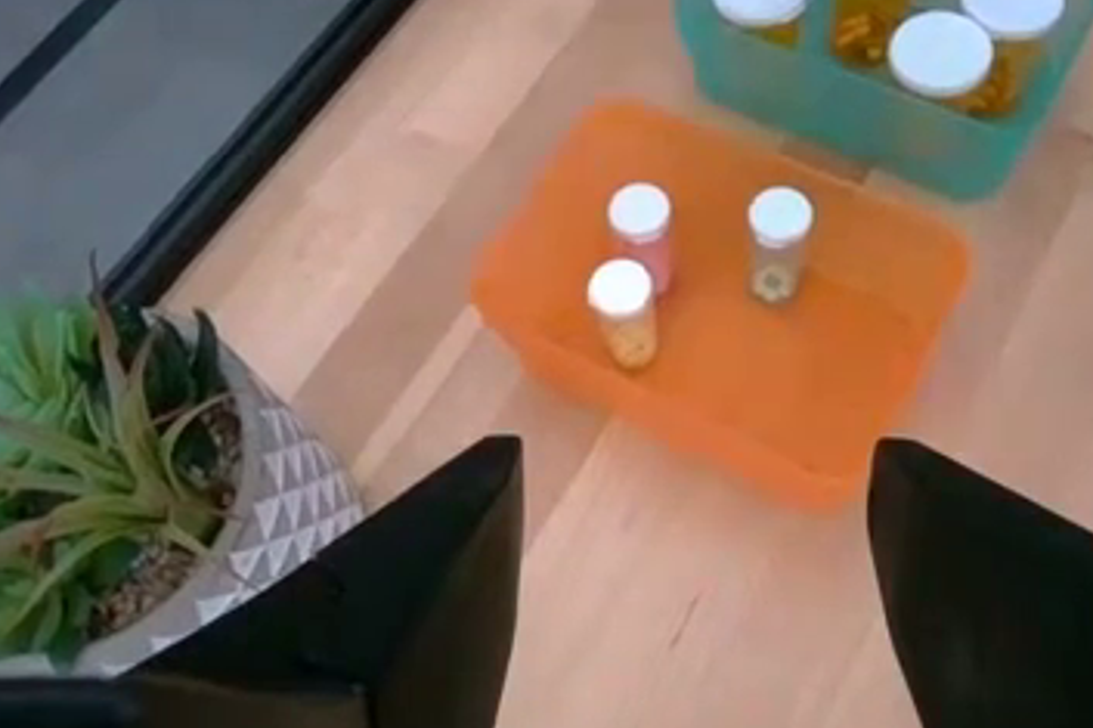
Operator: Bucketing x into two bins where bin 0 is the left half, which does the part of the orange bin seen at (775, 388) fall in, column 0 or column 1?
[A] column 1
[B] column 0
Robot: A
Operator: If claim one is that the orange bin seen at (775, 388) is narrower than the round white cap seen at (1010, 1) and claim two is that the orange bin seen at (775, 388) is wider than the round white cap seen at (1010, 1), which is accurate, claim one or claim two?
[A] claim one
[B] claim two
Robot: B
